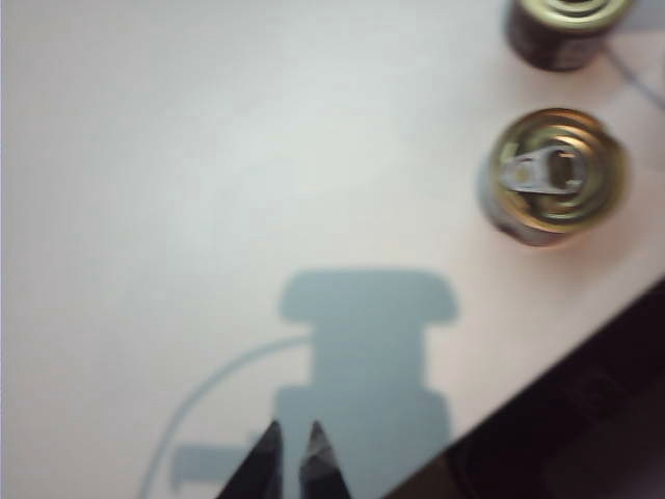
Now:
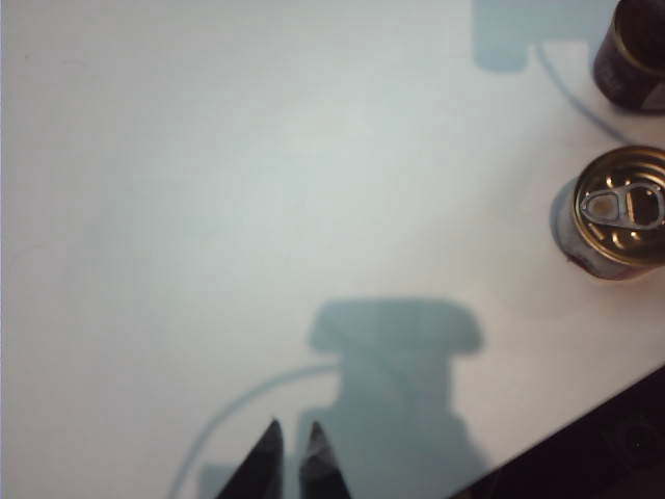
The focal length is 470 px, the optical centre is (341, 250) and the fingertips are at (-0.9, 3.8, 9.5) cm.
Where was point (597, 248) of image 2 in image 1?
[520, 217]
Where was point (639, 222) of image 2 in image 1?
[556, 187]
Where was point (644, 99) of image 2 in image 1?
[557, 57]
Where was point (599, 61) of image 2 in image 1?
[507, 22]
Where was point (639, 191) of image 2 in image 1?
[554, 154]
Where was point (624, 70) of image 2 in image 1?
[532, 28]
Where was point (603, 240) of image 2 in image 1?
[524, 208]
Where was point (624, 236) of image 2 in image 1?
[545, 202]
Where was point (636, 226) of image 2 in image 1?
[554, 190]
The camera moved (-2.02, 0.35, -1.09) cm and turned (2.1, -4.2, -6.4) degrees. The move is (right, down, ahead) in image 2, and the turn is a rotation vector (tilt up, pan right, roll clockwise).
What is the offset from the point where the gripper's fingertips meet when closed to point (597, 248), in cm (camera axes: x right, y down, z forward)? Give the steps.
Match in image 1: (520, 217)
Lens distortion: small
With the camera's turn undone = (520, 217) rotated by (-2.1, 4.2, 6.4) degrees = (562, 256)
Shift in x = 562 − 597 = -35 px
Pixels from centre = 562 − 341 = 221 px
Depth = (focal length × move right − pixels from centre × move ahead) / shift = (470 × (-2.02) − 221 × (-1.09)) / (-35) = (-949.4 − (-240.89)) / (-35) = -708.51 / (-35) = 20.2 cm
Right of the camera = (x − centre x) × depth / focal length = (597 − 341) × 20.2 / 470 = 11.0 cm
Down from the camera = (y − centre y) × depth / focal length = (248 − 250) × 20.2 / 470 = -0.1 cm
Offset = (right, down, depth) − fingertips = (11.0, -0.1, 20.2) − (-0.9, 3.8, 9.5) = (11.9, -3.9, 10.7) cm
Between the fingers? no
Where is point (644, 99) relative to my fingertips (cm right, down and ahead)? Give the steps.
Match in image 1: (557, 57)
Lens distortion: small
With the camera's turn undone = (557, 57) rotated by (-2.1, 4.2, 6.4) degrees = (617, 97)
Shift in x = 617 − 644 = -27 px
Pixels from centre = 617 − 341 = 276 px
Depth = (focal length × move right − pixels from centre × move ahead) / shift = (470 × (-2.02) − 276 × (-1.09)) / (-27) = (-949.4 − (-300.84)) / (-27) = -648.56 / (-27) = 24.0 cm
Right of the camera = (x − centre x) × depth / focal length = (644 − 341) × 24.0 / 470 = 15.5 cm
Down from the camera = (y − centre y) × depth / focal length = (99 − 250) × 24.0 / 470 = -7.7 cm
Offset = (right, down, depth) − fingertips = (15.5, -7.7, 24.0) − (-0.9, 3.8, 9.5) = (16.4, -11.5, 14.5) cm
Between the fingers? no
